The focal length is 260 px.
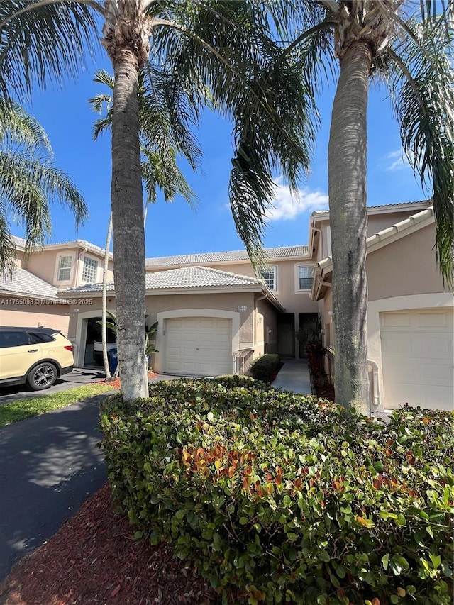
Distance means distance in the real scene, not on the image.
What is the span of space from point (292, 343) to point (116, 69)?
1823 cm

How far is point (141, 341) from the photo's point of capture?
3.75 metres

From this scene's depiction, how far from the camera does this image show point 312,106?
5.11 metres

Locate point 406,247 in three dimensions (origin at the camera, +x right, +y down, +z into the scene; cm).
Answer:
(470, -143, 685)

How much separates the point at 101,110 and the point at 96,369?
39.7ft

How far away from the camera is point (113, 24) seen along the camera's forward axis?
3908 millimetres

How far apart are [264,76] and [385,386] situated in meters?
7.57

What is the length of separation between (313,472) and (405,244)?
6.94 m

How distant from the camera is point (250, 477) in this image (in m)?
1.94

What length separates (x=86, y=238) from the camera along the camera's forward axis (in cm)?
1728

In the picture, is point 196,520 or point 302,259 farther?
point 302,259

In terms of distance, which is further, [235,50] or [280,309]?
[280,309]

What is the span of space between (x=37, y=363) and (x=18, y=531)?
7222 mm

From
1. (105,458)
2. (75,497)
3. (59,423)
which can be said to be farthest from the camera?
(59,423)

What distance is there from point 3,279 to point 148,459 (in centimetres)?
1627

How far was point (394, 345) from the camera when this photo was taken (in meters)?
6.98

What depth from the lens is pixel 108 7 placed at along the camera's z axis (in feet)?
12.8

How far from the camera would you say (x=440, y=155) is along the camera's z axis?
384 centimetres

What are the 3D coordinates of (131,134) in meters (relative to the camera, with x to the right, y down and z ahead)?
(-1.40, -2.47, 3.84)

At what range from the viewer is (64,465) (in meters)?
4.41

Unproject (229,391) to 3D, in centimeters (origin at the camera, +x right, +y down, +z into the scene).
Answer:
(4, 140, 409)

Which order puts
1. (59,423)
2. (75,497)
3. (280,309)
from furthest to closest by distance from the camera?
1. (280,309)
2. (59,423)
3. (75,497)

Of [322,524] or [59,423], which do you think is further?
[59,423]
